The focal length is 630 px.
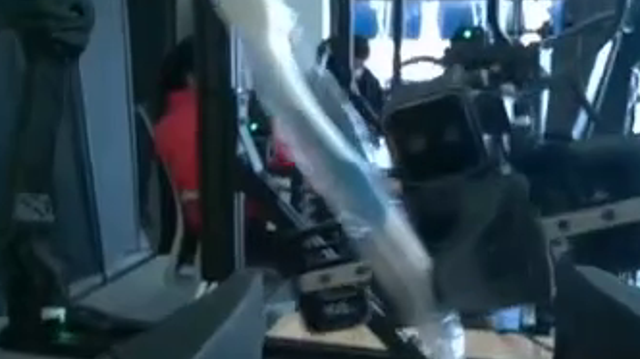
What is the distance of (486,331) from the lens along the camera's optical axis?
714mm

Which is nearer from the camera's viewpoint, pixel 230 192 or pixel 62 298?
pixel 230 192

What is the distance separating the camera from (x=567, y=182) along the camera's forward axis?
279 mm

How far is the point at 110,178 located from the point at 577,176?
340.5 cm

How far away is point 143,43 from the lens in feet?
11.663

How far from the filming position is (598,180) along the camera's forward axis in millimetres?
270

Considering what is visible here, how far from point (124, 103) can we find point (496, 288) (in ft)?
11.492

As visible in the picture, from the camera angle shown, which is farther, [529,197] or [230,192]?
[230,192]

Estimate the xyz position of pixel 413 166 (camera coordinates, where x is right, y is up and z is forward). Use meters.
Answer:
(0.047, 0.006, 0.313)

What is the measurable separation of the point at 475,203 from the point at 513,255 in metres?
0.028

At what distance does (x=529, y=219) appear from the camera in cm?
25.9

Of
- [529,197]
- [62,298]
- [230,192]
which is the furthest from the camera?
[62,298]

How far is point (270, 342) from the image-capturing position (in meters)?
0.704

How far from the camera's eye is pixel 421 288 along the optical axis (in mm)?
219

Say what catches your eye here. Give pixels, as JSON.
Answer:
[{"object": "toothbrush", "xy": [305, 124]}]

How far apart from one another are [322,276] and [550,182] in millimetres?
120

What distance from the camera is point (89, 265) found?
3.365m

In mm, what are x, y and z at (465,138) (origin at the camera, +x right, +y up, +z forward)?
(71, 20, 299)
